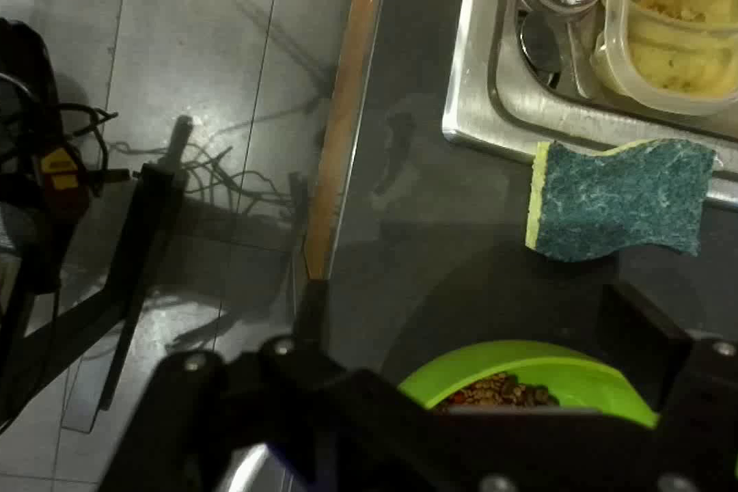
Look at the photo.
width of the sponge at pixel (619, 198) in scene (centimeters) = 6.2
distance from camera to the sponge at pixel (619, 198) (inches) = 11.9
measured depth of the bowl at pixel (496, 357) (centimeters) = 24.5
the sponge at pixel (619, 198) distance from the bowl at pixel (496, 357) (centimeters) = 13.3
